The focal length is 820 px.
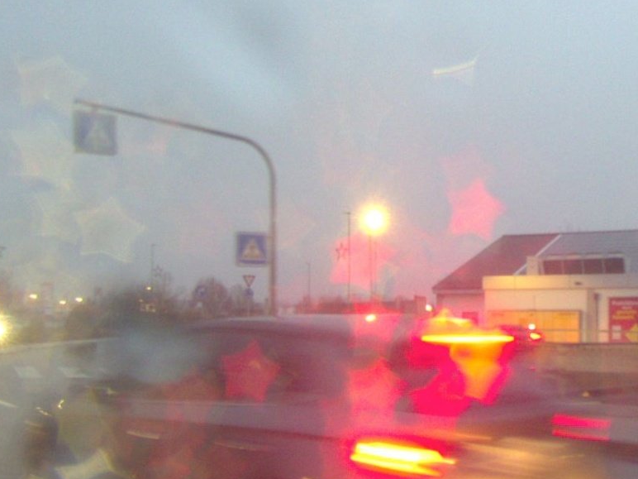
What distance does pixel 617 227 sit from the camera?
11.8 metres

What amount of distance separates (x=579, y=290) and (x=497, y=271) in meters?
13.7

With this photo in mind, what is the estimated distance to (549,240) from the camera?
63.8 metres

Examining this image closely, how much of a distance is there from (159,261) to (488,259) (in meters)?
29.1

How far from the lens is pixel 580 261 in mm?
45999

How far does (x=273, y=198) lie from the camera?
21.0 metres

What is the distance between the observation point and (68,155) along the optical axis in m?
18.7

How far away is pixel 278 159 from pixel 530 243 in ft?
154

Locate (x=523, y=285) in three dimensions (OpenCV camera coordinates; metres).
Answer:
(11.74, 2.54, 46.03)

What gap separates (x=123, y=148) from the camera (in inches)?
748

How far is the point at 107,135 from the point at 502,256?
4719cm

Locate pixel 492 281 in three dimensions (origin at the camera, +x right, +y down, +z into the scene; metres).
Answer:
(11.88, 2.79, 55.22)

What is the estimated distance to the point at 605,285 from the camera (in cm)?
4348

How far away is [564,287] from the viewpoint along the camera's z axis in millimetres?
44760

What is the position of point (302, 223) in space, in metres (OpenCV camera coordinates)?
(-0.34, -0.36, 20.93)

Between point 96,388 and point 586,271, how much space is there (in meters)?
43.9

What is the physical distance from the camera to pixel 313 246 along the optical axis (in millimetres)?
20903
